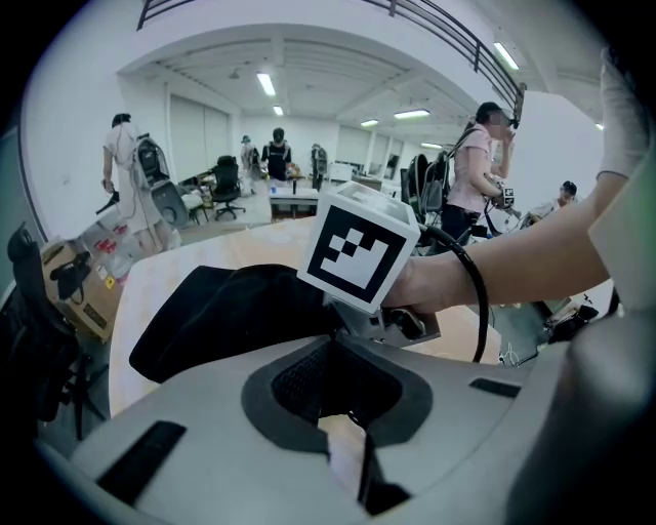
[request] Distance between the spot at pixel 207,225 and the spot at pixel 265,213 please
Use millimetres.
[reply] 1166 millimetres
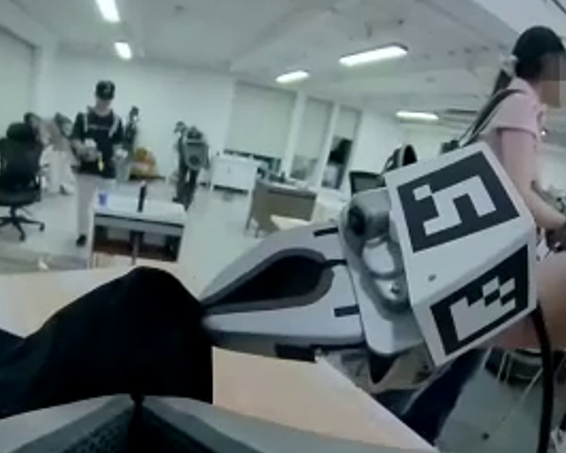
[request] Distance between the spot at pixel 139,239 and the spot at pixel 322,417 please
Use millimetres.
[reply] 1979 millimetres
